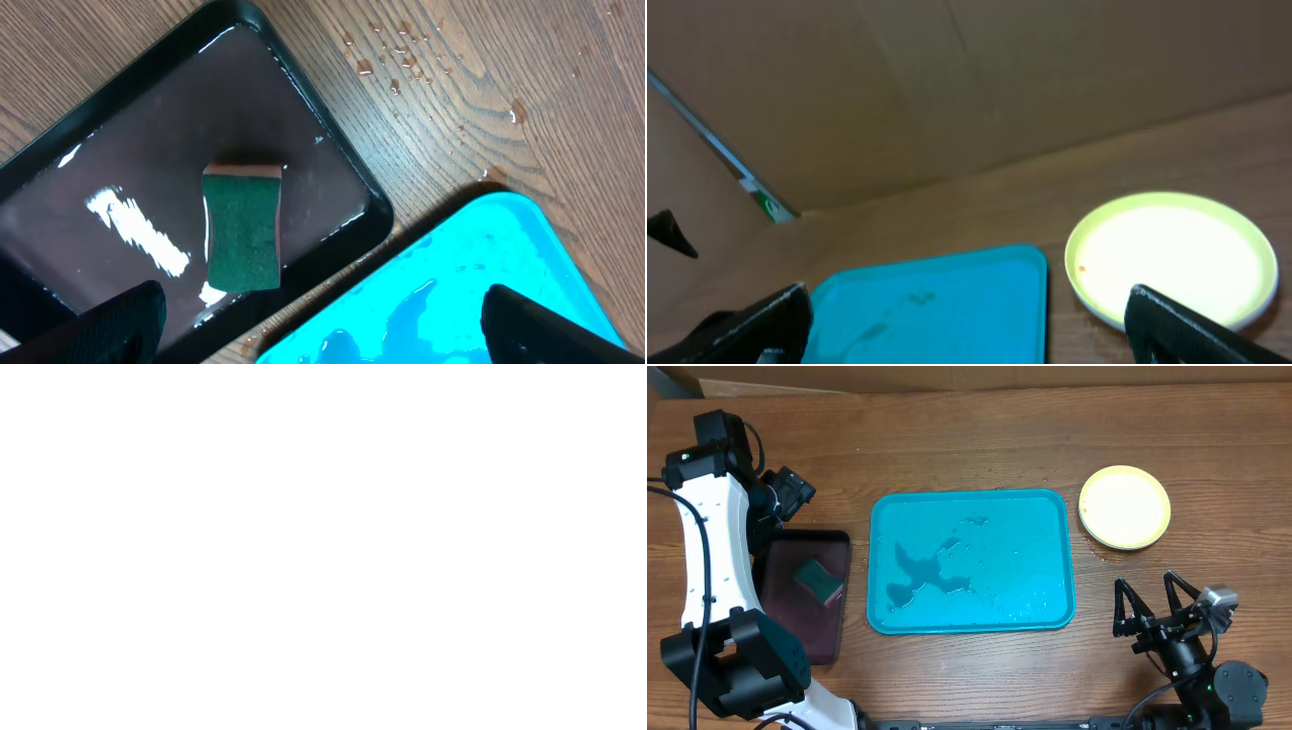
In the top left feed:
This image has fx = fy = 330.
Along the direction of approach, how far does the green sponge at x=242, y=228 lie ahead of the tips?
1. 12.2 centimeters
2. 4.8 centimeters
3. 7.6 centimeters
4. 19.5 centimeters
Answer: 1. 12.2 centimeters
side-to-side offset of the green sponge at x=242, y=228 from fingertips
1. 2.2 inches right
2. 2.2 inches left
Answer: 2. 2.2 inches left
